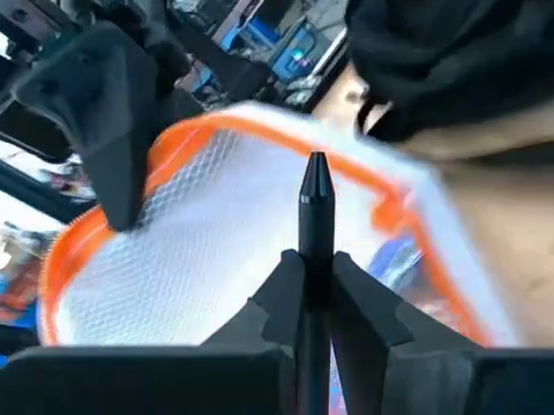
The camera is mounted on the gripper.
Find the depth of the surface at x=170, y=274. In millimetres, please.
I'd say 174 mm.
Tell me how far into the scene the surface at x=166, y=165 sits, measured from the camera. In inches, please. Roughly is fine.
It's about 6 in away.
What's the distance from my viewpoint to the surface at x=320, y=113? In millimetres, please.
612 mm, roughly.
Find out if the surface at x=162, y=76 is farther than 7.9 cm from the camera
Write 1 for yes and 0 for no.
1
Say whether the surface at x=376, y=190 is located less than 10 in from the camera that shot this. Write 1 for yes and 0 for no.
1
